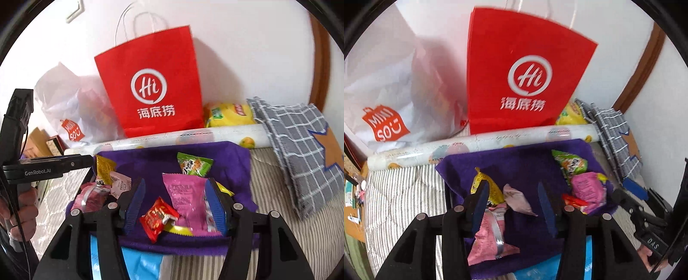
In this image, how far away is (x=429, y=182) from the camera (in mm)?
212

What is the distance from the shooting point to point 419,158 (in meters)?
0.20

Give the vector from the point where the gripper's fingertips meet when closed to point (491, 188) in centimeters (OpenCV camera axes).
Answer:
(-3.1, 2.1, 5.3)

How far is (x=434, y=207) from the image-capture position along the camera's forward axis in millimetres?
187

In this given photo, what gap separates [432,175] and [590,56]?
388mm

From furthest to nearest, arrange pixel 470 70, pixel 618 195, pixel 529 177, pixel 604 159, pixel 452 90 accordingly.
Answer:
pixel 604 159
pixel 452 90
pixel 529 177
pixel 470 70
pixel 618 195

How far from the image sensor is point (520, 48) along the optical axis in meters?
0.16

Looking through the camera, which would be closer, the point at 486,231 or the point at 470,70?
the point at 486,231

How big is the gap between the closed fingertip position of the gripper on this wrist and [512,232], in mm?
115

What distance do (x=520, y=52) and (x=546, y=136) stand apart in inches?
7.19

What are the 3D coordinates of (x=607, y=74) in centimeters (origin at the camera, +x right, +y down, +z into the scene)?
(35.8, -28.6, 35.0)

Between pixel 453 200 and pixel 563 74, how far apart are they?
0.30 metres

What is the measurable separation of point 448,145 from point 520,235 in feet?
0.65

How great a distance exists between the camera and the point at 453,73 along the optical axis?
0.25 meters

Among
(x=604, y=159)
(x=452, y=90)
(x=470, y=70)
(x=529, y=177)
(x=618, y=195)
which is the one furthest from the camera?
(x=604, y=159)

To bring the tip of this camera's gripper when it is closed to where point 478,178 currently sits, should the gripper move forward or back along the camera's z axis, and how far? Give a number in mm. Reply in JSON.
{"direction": "forward", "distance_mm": 41}

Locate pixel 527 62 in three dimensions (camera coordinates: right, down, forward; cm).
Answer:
(2.3, -14.7, 18.6)

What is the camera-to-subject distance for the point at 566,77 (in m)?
0.22

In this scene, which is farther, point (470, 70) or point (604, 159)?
point (604, 159)

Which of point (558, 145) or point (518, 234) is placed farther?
point (558, 145)

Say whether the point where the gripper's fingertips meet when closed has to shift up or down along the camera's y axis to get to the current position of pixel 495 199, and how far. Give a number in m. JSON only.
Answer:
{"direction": "down", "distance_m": 0.038}

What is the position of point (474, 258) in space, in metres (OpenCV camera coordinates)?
(-0.052, 0.141, 0.122)

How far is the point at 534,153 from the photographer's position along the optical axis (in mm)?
279

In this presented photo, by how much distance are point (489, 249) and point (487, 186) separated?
9.3 cm

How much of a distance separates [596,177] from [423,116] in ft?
1.07

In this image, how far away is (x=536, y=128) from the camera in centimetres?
28.8

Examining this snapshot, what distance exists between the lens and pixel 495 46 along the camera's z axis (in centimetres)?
15.2
